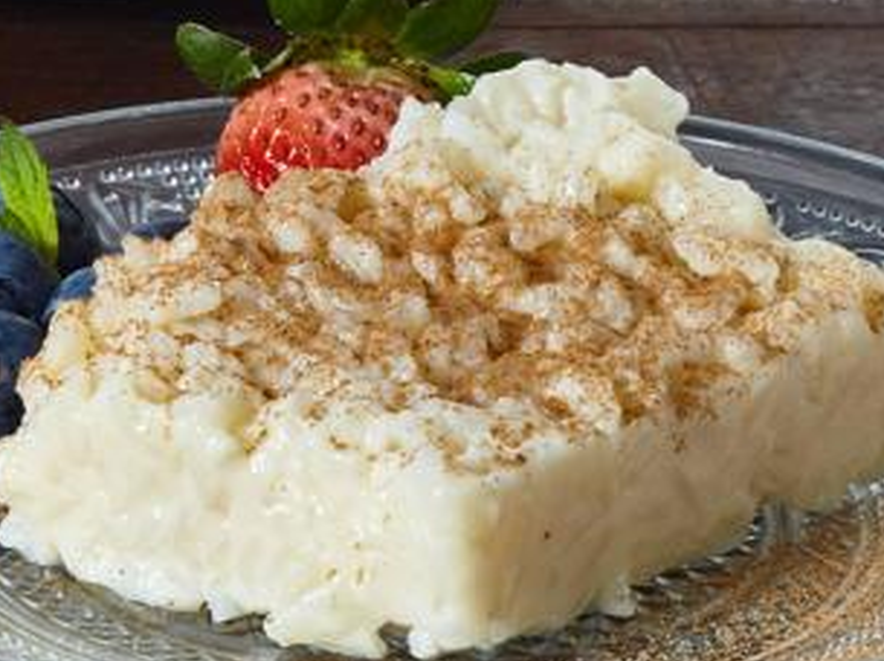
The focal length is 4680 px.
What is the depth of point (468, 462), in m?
0.515
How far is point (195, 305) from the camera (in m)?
0.544
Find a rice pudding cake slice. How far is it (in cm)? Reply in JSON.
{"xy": [459, 378], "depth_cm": 53.4}
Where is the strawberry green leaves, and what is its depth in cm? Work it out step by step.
Location: (352, 27)
Opposite edges: (178, 30), (523, 56)
Size in the image = √((523 - 178)² + (56 - 30)²) = 346 px
True size ≈ 4.7 cm
Distance from the camera = focal length × true size / size in the image = 4680 × 4.7 / 346 = 63.6 cm
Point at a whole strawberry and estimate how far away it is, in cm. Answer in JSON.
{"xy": [337, 65], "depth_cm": 63.2}
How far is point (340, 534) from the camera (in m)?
0.522
